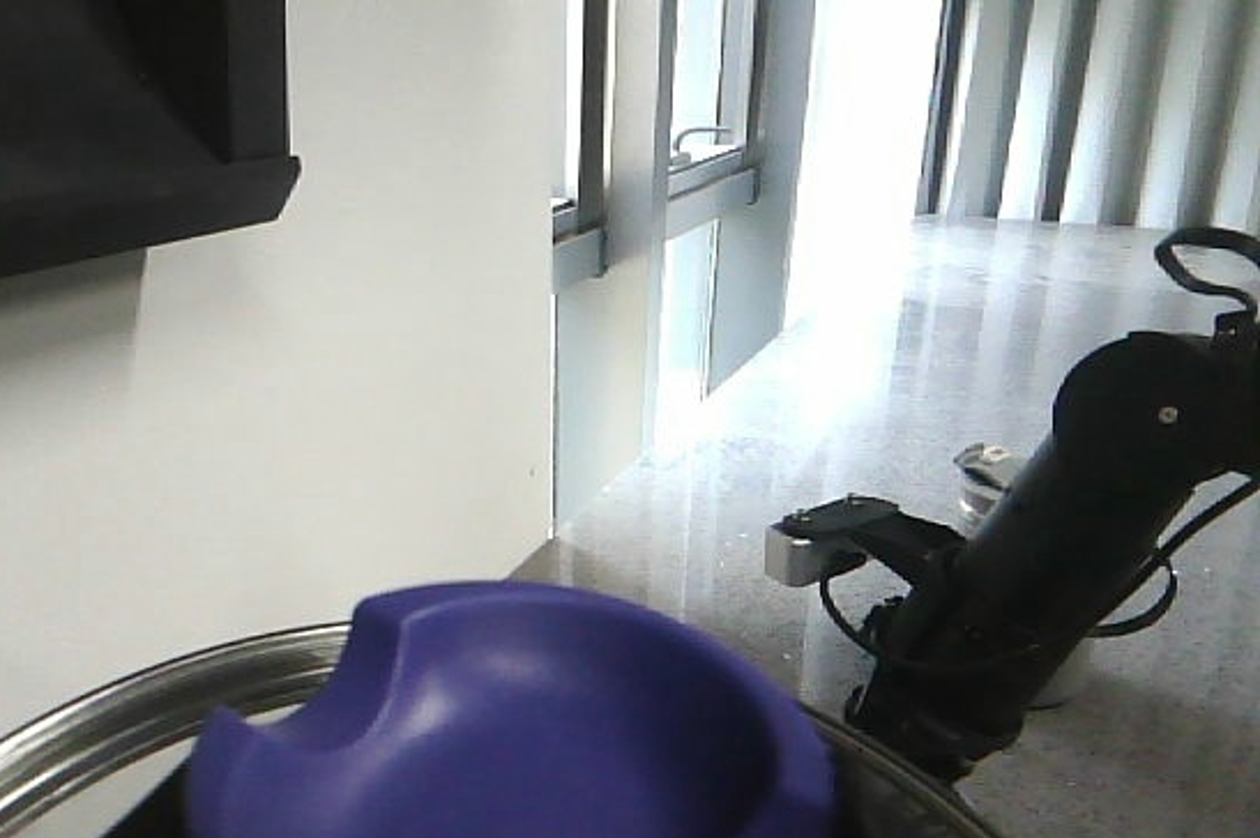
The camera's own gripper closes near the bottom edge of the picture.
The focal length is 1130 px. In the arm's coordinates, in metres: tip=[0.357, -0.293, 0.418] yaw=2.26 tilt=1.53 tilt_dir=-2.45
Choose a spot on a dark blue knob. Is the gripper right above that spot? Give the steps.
Dark blue knob: pixel (510, 825)
Where the gripper would land: (520, 829)
Error right in the image ≈ 0.000 m
Error up in the image ≈ -0.009 m
Image right, in the arm's axes = (cos(yaw), sin(yaw)) = (cos(2.26), sin(2.26)) = (-0.636, 0.772)
Image up, in the arm's axes = (-sin(yaw), cos(yaw)) = (-0.772, -0.636)
Move = error right · image right + error up · image up = 0.000 · (-0.636, 0.772) + (-0.009) · (-0.772, -0.636) = (0.007, 0.006) m
Goal = tip + move = (0.357, -0.293) + (0.007, 0.006) = (0.364, -0.287) m
Distance to move = √(0.007² + 0.006²) = 0.009 m
Lined up (within 0.02 m)? 0.009 < 0.02, so yes
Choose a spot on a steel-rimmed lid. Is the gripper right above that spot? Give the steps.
Steel-rimmed lid: pixel (3, 781)
Where the gripper would land: (520, 829)
Error right in the image ≈ -0.076 m
Error up in the image ≈ 0.046 m
Image right, in the arm's axes = (cos(yaw), sin(yaw)) = (cos(2.26), sin(2.26)) = (-0.636, 0.772)
Image up, in the arm's axes = (-sin(yaw), cos(yaw)) = (-0.772, -0.636)
Move = error right · image right + error up · image up = -0.076 · (-0.636, 0.772) + 0.046 · (-0.772, -0.636) = (0.013, -0.088) m
Goal = tip + move = (0.357, -0.293) + (0.013, -0.088) = (0.370, -0.381) m
Distance to move = √(0.013² + (-0.088)²) = 0.089 m
Lined up (within 0.02 m)? 0.089 ≥ 0.02, so no
